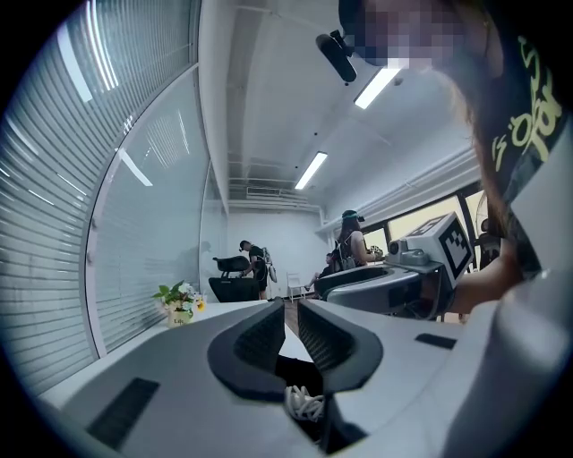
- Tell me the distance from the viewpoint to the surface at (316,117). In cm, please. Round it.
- 195 centimetres.
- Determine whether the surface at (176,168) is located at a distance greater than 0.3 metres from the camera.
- Yep.
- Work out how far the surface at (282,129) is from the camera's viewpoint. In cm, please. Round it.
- 217 centimetres.
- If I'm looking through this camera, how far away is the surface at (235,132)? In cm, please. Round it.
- 218 centimetres.
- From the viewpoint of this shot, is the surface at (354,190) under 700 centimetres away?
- Yep.
